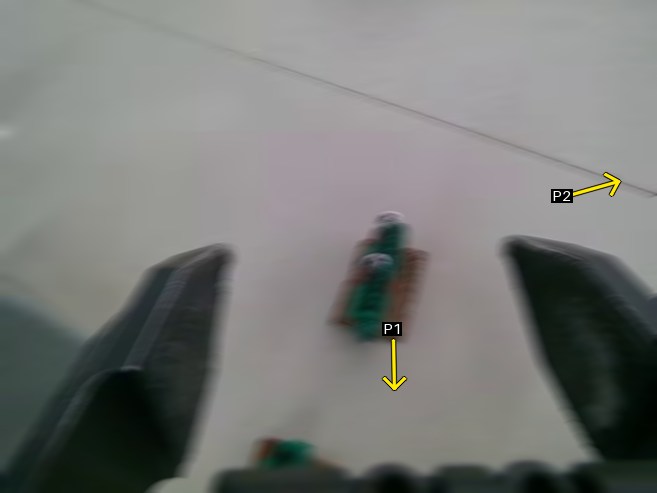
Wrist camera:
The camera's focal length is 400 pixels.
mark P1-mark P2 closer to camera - mark P1
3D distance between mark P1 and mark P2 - 139 mm
